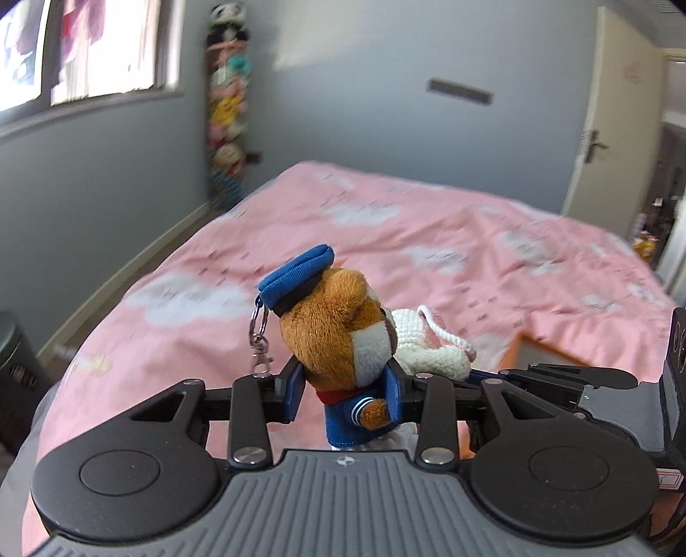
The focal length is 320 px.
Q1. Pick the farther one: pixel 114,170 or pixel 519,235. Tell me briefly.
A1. It's pixel 114,170.

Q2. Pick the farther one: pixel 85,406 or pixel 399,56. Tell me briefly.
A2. It's pixel 399,56.

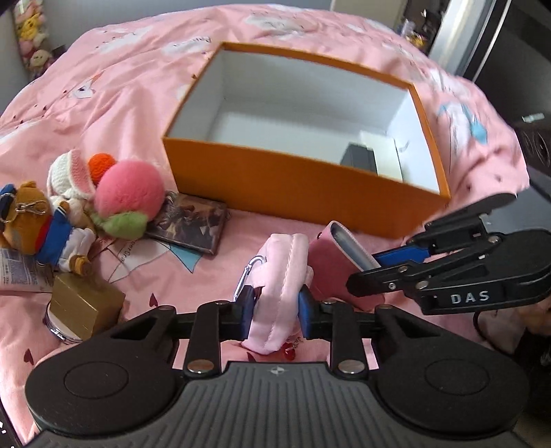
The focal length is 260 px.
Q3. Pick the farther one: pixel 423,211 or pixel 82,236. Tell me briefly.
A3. It's pixel 423,211.

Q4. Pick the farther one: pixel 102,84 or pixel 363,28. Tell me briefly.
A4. It's pixel 363,28.

